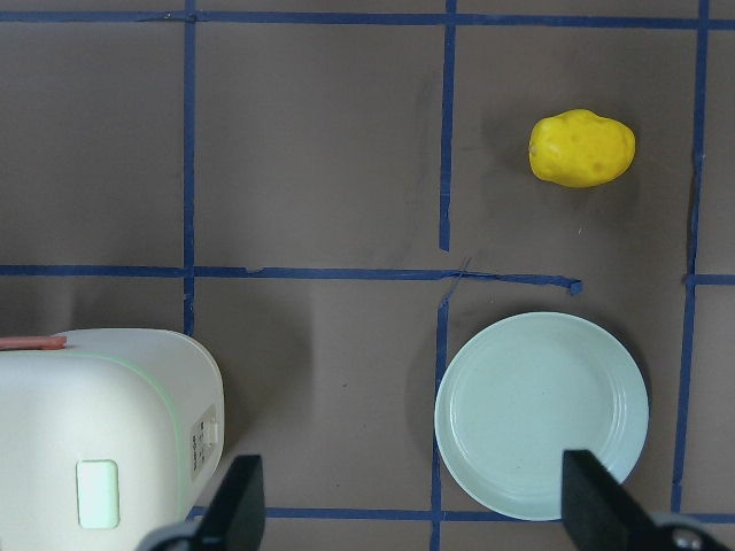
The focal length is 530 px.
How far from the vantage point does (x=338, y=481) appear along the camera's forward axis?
1.726 feet

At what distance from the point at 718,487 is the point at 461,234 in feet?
1.17

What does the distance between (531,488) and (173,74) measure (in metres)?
0.52

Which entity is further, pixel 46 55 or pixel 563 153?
pixel 46 55

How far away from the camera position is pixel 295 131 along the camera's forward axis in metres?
0.50

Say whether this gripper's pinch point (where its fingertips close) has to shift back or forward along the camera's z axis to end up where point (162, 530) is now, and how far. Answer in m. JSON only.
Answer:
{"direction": "forward", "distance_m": 0.191}

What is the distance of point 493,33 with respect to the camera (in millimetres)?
496

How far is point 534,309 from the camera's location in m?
0.51

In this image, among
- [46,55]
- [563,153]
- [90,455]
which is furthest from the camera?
[46,55]

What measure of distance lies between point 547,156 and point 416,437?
28.9 centimetres

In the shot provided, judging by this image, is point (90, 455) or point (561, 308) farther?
point (561, 308)

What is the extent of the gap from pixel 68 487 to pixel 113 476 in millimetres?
29

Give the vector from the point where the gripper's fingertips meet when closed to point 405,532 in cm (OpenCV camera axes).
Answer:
(2.4, 19.7, 36.8)

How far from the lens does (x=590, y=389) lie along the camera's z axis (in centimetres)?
51.0

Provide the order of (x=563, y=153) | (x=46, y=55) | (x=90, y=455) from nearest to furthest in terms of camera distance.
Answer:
1. (x=90, y=455)
2. (x=563, y=153)
3. (x=46, y=55)

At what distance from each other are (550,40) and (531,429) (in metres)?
0.37

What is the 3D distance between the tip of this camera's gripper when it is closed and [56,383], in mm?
274

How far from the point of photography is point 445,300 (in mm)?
514

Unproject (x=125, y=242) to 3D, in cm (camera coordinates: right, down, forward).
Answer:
(-23.4, -3.1, 51.2)

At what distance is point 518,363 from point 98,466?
359 millimetres

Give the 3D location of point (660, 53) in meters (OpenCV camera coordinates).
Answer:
(0.271, -0.207, 0.496)

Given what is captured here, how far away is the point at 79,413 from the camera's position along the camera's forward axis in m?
0.33

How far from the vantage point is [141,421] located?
13.49 inches

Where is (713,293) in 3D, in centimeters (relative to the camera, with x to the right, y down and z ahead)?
(33.0, 1.7, 51.1)

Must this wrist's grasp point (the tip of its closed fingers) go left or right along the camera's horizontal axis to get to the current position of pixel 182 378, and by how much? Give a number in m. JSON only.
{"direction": "left", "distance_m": 0.156}

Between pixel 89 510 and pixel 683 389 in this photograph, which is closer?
pixel 89 510

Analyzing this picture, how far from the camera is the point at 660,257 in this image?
1.669 feet
